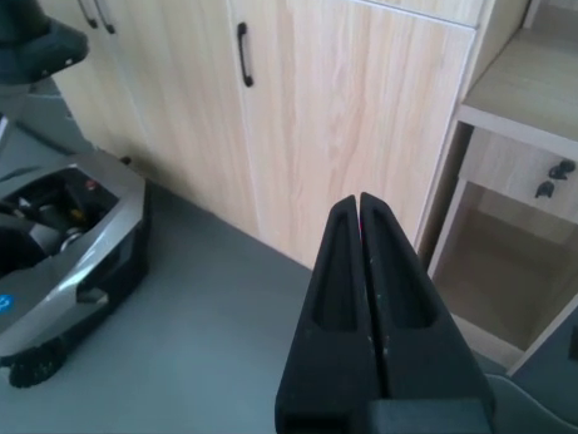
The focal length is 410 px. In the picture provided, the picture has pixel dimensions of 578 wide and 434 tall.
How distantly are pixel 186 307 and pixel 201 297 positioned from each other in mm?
43

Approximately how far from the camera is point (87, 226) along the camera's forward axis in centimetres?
106.5

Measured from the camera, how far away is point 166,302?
3.489 ft

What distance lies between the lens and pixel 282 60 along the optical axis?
70.2 cm

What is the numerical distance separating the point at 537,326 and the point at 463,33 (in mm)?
640

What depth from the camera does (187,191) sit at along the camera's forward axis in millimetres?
1188

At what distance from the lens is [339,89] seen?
670mm

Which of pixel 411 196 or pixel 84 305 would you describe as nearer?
pixel 411 196

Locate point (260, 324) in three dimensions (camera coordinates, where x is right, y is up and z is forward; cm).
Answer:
(-6.7, -26.5, 101.2)

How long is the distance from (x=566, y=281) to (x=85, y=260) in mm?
1005

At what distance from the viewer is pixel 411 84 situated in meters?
0.592

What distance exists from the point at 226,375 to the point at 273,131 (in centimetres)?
55.2

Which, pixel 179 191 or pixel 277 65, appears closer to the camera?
pixel 277 65

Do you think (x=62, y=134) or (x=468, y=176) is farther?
(x=62, y=134)

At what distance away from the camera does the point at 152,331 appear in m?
1.017

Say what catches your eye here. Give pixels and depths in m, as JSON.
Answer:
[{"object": "grey floor", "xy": [204, 333], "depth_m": 1.006}, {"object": "cupboard doors", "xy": [330, 107], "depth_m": 0.701}]

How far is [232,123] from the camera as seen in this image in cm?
87.9

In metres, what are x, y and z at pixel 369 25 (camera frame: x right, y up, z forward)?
(0.114, 0.266, 0.576)
